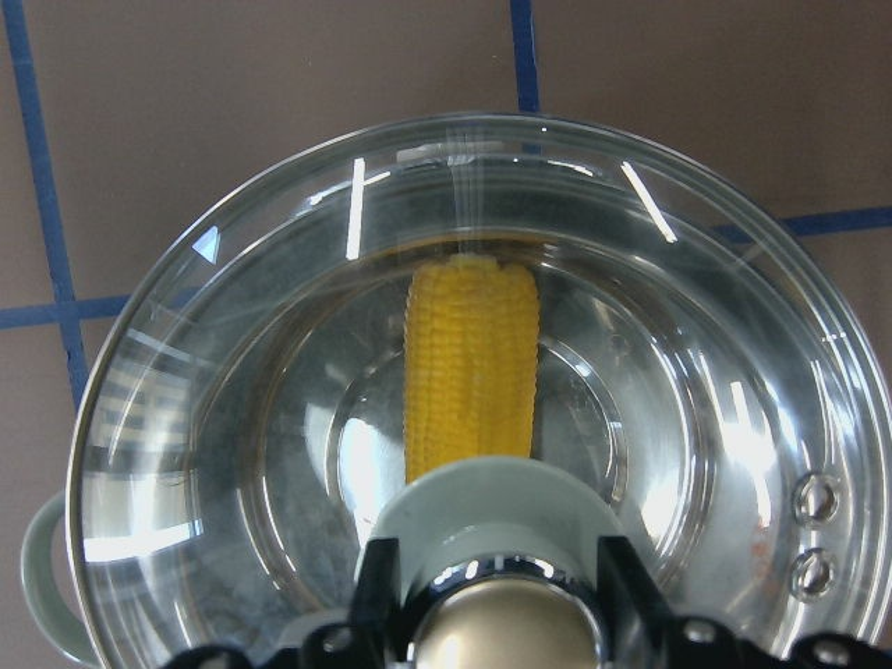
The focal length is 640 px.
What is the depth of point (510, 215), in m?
0.205
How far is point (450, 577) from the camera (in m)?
0.139
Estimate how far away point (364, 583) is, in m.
0.132
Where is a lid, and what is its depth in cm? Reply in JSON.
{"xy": [711, 396], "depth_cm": 24.9}
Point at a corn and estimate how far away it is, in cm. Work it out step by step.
Location: (471, 310)
Opposite edges: (406, 368), (535, 368)
Size in pixels = 535 − 406 = 129 px
Physical size ≈ 4.9 cm
Distance from the camera = focal length × physical size ÷ size in pixels = 640 × 4.9 ÷ 129 = 24.3 cm
